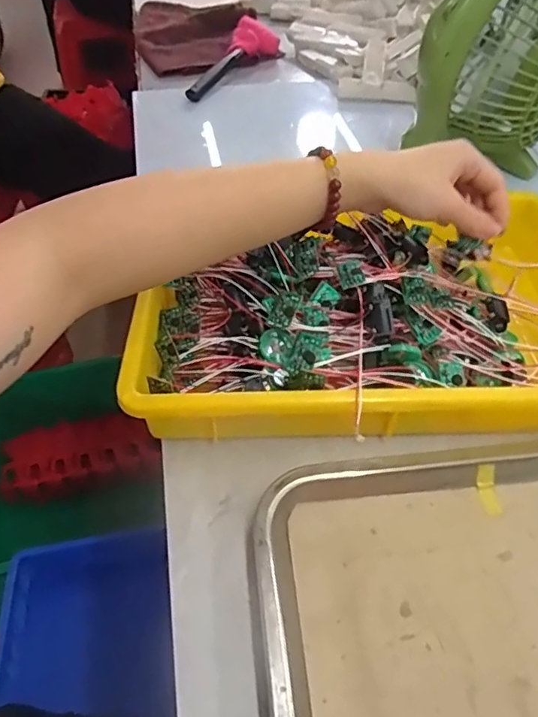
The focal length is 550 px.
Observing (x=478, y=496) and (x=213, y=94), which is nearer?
(x=478, y=496)

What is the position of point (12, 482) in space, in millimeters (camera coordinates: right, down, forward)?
(-513, 244, 1135)

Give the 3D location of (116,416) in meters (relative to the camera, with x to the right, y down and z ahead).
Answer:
(-0.328, 0.121, 1.203)

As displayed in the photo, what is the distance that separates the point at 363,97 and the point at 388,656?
2.335ft

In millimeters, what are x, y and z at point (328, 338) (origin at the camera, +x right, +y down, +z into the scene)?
(44, -16, 403)

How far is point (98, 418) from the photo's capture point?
1.201 metres

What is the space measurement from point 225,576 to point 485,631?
0.153 metres

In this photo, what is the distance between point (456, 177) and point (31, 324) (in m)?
0.300

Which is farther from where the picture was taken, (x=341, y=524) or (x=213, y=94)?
(x=213, y=94)

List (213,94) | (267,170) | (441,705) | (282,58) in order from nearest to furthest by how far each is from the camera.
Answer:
(441,705)
(267,170)
(213,94)
(282,58)

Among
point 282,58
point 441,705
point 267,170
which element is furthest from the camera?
point 282,58

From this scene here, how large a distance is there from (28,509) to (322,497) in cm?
93.7

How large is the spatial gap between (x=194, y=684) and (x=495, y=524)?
20.6 centimetres

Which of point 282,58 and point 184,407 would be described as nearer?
point 184,407

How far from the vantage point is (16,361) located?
0.947 feet

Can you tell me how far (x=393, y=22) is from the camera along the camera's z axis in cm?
85.1

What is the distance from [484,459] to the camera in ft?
1.244

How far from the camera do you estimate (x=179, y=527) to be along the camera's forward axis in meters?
0.367

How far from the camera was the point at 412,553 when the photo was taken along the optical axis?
356 mm

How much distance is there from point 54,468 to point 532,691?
102.9 cm

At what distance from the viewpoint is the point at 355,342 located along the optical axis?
0.406m

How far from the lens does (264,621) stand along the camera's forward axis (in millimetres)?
314

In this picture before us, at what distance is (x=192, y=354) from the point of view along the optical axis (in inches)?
16.04
